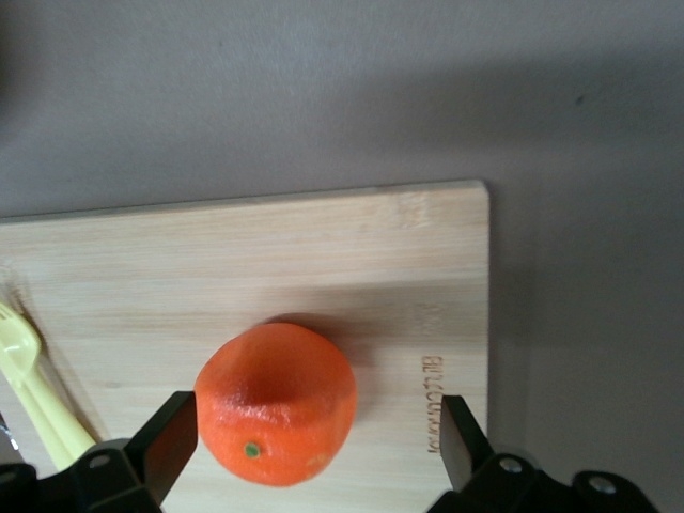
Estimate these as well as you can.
Q1. Nearer to camera: the surface at (73, 366), or the orange near (278, 404)?
A1. the orange near (278, 404)

Q2. At what distance from the camera does the surface at (659, 283) appear? Report lengths in metres.
A2. 0.188 meters

Q3. How far does the camera sit from the surface at (148, 446)? Report lengths in metres.
A3. 0.114 meters

Q4. The surface at (560, 275) closer than the surface at (499, 413)?
A4. yes

Q5. The surface at (590, 215): more than 0.08 meters from the lens or not?
A5. yes

Q6. Has the surface at (434, 284) got more than 0.1 meters of space between it and the camera?
A6. yes

Q7. I need the actual distance from the orange near (278, 404) to the surface at (148, 446), not the on-screen one. Report lengths in metres.
A7. 0.061 meters

